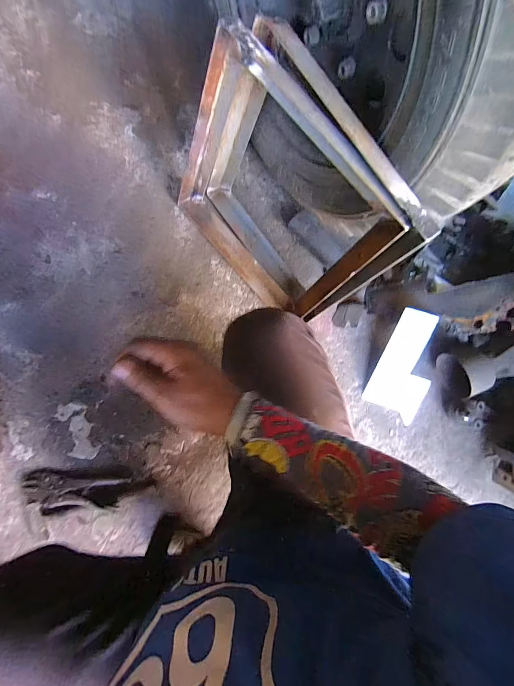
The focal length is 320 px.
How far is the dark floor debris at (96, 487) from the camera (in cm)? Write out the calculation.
Edge pixels: (20, 487), (155, 486)
Physical size ≈ 28.7 cm
Size in the image = sqrt((155 - 20)^2 + (487 - 486)^2) = 135 px
Distance = focal length * physical size / size in the image = 320 * 28.7 / 135 = 68.0 cm
